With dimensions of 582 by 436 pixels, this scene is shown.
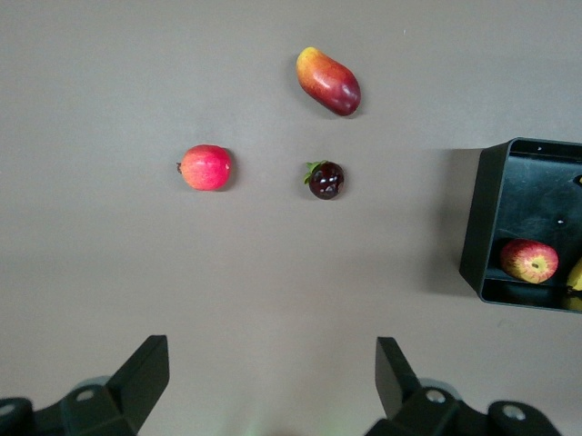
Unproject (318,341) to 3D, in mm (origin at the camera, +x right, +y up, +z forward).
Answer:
(46, -224, 656)

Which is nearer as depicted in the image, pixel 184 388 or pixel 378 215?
pixel 378 215

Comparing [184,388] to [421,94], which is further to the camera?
[184,388]

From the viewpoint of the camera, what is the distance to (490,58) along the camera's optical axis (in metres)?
0.56

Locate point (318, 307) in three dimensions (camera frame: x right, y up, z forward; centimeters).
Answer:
(4.5, -15.7, 64.5)

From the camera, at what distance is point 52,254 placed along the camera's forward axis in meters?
0.66

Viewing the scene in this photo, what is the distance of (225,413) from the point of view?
0.69 meters

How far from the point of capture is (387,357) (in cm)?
13.1

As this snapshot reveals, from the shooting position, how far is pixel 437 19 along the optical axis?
0.56m

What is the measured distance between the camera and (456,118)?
57.8 centimetres

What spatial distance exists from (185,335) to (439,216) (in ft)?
1.69

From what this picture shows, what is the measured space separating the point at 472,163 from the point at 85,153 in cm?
67.1

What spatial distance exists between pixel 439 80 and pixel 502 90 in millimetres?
103

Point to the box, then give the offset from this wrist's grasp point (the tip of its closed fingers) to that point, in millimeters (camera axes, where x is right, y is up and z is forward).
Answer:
[486, 219], offset (300, 66, 362)

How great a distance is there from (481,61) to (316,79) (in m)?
0.27

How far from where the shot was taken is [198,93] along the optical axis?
1.946 feet

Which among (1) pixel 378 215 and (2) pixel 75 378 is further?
(2) pixel 75 378

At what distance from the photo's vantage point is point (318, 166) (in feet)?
1.86

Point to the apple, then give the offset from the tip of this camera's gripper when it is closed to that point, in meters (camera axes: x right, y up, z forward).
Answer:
(529, 260), offset (0.376, 0.003, 0.377)
